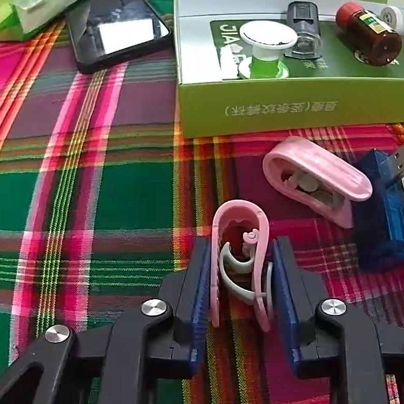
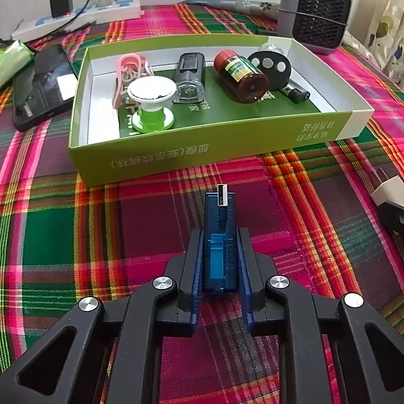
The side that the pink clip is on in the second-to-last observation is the right.
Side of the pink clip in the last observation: left.
